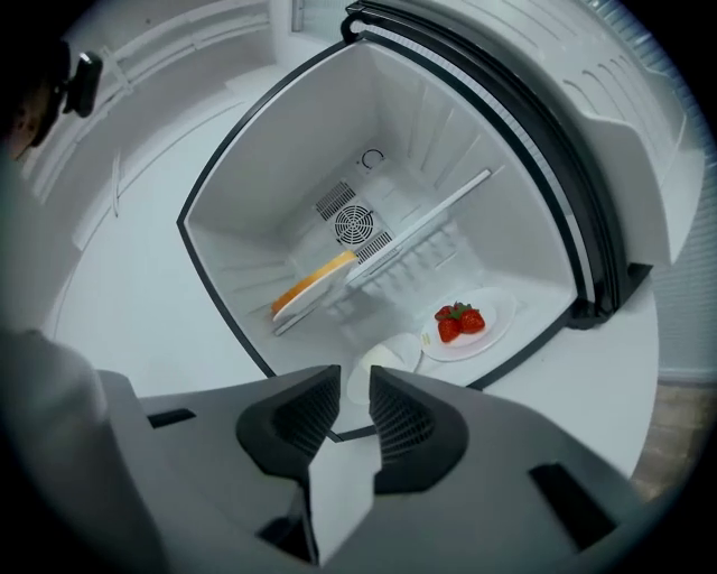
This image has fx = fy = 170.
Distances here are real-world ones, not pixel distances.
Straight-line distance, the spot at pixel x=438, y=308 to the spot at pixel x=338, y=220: 11 in.
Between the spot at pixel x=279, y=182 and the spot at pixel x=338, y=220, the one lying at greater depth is the spot at pixel x=338, y=220.
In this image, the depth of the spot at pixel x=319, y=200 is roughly 14 in.
